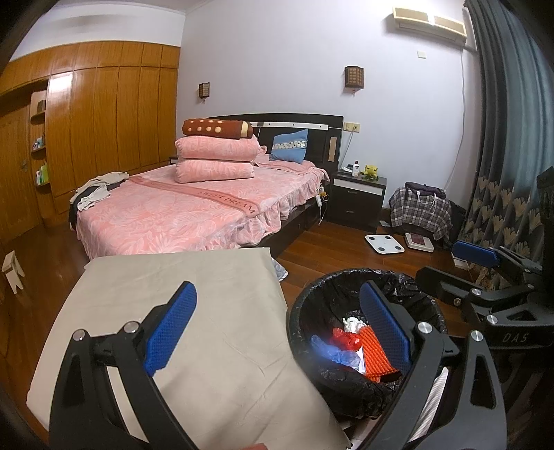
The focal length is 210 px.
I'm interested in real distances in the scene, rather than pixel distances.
Point (107, 227) and point (260, 99) sit about 226 cm from each other.
Comparing point (377, 135) and point (261, 146), the smaller distance from the camera belongs to point (377, 135).
Straight-line distance, point (272, 131) to point (261, 146): 22 cm.
